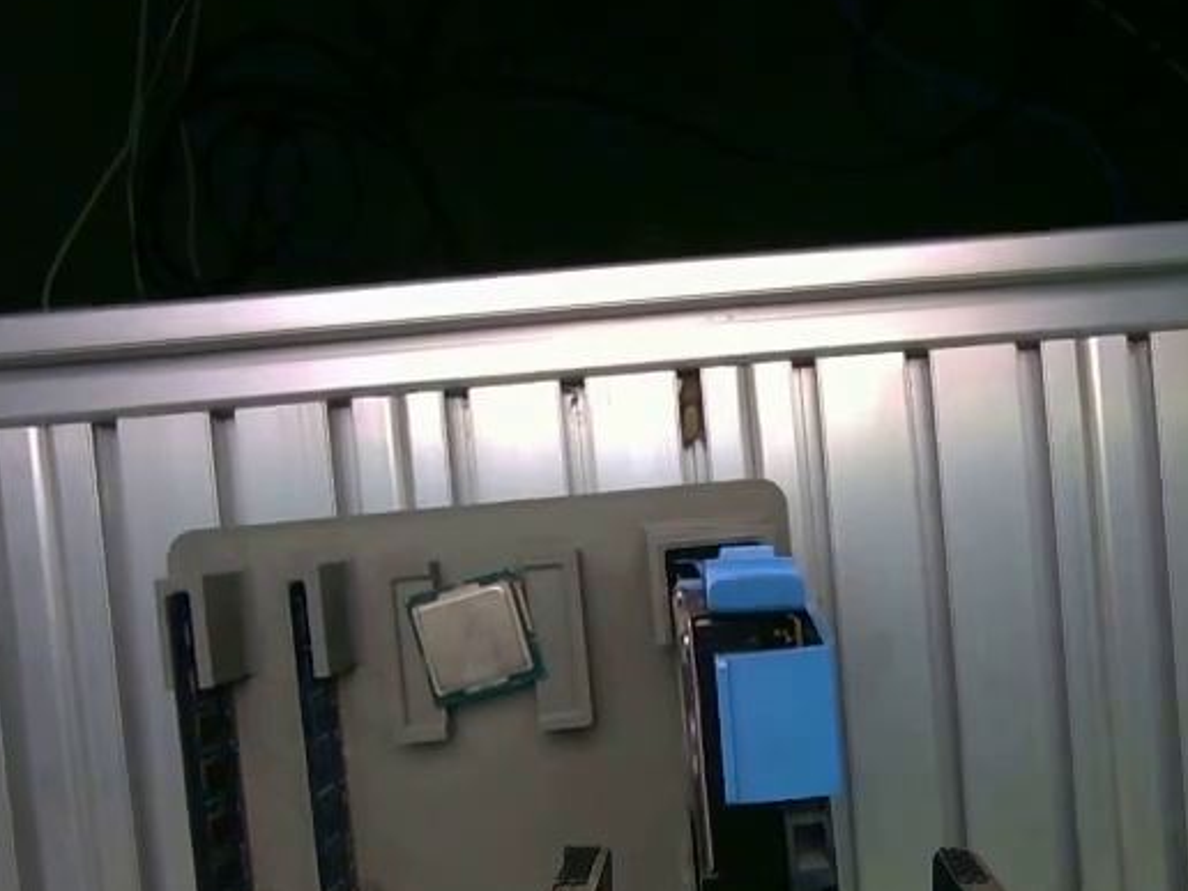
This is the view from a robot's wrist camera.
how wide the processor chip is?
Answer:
About 3.6 centimeters
